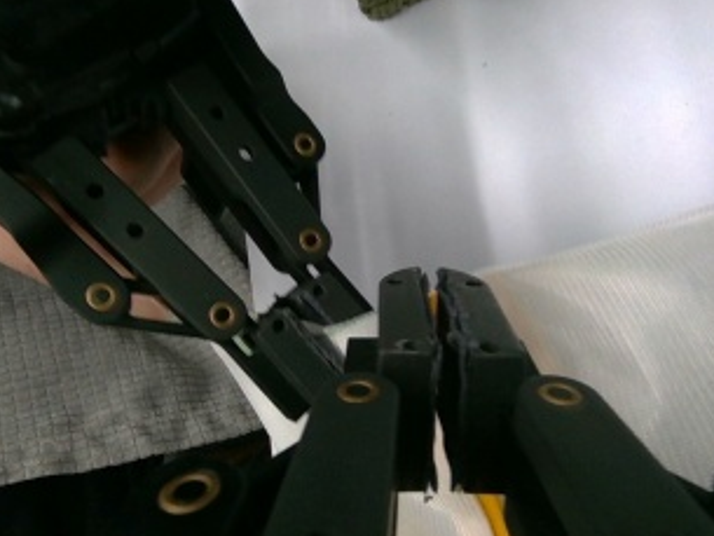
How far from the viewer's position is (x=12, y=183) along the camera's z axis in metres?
0.074

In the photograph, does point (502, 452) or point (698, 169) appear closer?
point (502, 452)

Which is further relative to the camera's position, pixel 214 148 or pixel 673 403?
pixel 673 403

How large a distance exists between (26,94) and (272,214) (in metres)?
0.040

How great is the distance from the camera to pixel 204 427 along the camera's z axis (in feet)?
0.990

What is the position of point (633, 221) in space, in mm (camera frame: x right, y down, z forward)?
(84, -14, 151)

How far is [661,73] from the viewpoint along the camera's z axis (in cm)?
15.6

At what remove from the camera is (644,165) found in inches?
6.03

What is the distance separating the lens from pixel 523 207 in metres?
0.165

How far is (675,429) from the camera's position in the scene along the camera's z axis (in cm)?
13.8

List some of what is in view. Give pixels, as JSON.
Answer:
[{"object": "mesh bag", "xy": [701, 331]}]

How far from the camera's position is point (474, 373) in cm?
8.9

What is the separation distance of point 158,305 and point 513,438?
0.067 m

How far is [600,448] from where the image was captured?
0.232ft

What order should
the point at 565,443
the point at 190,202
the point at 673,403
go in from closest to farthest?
1. the point at 565,443
2. the point at 673,403
3. the point at 190,202

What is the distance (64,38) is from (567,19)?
0.520ft

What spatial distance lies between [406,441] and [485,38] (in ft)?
0.490

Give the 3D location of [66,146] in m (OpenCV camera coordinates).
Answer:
(-0.046, -0.019, 0.081)
